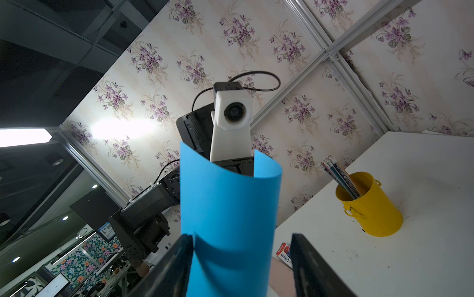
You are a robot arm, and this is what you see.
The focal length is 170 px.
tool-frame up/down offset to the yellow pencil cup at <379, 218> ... 22 cm down
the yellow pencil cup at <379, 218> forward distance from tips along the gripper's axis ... 21 cm
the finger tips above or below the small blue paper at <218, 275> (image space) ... above
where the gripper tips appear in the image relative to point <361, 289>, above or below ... above
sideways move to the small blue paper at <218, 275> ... 1 cm left
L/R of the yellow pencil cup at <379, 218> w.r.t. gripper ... right
